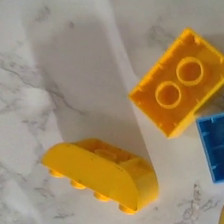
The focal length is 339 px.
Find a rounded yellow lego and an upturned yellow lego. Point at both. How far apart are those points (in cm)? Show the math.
Rounded yellow lego: at (100, 174), depth ≈ 17.8 cm
Upturned yellow lego: at (182, 82), depth ≈ 16.8 cm
Difference across the image ≈ 6.3 cm
Depth difference = 17.8 - 16.8 = 1.0 cm
Total distance = √(difference across the image² + depth difference²) = √(6.3² + 1.0²) = 6.4 cm
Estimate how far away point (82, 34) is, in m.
0.224
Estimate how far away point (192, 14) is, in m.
0.189
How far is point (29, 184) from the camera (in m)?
0.241
